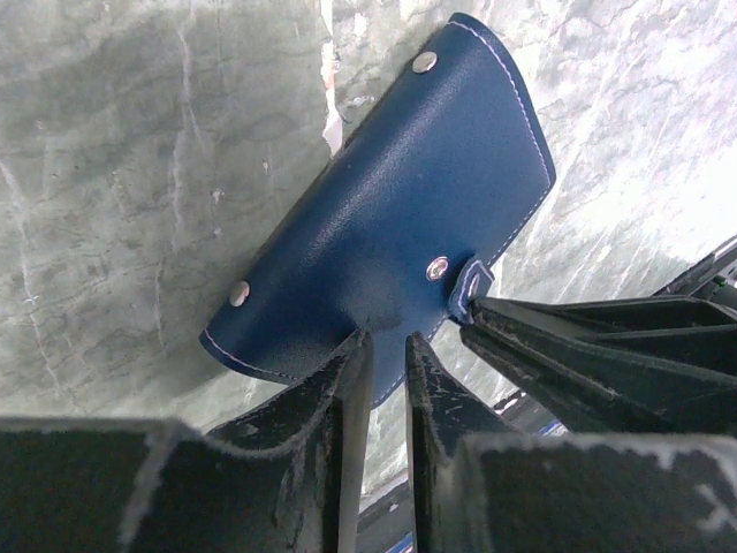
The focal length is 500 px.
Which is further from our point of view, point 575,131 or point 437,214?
point 575,131

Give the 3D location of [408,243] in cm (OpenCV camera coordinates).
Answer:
(1.2, -0.9, 14.2)

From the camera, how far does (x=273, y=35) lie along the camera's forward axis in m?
0.107

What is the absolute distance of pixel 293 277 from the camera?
0.414ft

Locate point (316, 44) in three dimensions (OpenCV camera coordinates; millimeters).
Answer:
(-12, -53, 114)

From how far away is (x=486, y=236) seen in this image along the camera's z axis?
0.160m

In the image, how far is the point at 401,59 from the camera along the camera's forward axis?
129mm

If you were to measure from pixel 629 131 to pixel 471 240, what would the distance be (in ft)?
0.397

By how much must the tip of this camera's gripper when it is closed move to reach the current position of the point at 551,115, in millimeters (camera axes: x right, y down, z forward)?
(62, -78, 29)

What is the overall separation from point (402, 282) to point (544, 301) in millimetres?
128

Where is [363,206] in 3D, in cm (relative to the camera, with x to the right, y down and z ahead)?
(-0.1, -1.8, 12.8)

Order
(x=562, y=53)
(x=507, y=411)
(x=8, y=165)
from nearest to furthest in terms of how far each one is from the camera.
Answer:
1. (x=8, y=165)
2. (x=562, y=53)
3. (x=507, y=411)

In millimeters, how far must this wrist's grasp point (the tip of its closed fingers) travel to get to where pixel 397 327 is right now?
10

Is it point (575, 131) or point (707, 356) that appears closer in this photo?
point (707, 356)

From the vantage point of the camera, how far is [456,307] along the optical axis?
0.163 m

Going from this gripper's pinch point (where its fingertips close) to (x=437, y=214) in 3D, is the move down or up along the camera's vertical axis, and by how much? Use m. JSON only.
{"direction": "up", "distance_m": 0.036}

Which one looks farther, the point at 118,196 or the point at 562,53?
the point at 562,53

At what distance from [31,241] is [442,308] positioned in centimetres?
11.2

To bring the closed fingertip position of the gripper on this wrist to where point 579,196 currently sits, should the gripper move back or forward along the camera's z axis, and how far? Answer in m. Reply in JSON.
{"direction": "forward", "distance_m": 0.070}

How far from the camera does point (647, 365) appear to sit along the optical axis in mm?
120

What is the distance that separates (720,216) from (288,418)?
0.419 metres

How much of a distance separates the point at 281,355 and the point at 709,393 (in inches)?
4.19

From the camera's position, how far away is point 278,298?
12.7 cm

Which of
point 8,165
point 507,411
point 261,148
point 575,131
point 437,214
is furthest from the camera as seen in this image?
point 507,411

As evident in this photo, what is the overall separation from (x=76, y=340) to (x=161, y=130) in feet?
0.164

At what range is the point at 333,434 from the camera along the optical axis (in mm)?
82

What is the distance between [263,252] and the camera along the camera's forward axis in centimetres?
13.0
